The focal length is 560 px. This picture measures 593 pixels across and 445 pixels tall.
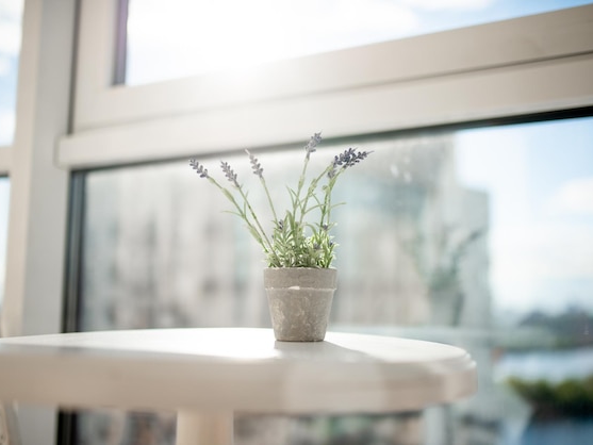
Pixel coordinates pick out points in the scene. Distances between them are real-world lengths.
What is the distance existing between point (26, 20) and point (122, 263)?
0.73 metres

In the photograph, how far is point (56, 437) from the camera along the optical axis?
60.5 inches

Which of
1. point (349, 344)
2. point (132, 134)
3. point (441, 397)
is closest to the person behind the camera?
point (441, 397)

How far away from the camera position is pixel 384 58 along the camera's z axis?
1.23 metres

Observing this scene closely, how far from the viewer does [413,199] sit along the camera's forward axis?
1.25m

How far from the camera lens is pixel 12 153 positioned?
157cm

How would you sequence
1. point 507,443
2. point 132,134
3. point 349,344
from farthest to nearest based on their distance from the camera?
1. point 132,134
2. point 507,443
3. point 349,344

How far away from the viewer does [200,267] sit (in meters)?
1.47

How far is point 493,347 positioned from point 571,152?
42 centimetres

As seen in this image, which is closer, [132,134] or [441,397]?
[441,397]

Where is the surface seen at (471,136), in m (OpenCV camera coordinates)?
(0.38, -0.19, 1.21)

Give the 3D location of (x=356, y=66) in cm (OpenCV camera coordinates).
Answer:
(13, -35, 125)

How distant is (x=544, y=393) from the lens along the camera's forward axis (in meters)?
1.11

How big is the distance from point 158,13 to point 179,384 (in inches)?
55.0

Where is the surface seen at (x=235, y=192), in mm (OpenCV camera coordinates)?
(-157, -78, 1445)

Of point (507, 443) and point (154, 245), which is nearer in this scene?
point (507, 443)

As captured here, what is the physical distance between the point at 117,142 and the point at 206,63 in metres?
0.32

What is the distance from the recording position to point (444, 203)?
4.01 feet

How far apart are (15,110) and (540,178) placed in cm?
137

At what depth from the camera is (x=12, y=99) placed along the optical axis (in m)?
1.76

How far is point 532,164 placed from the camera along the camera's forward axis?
3.81 ft

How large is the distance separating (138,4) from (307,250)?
1180 mm
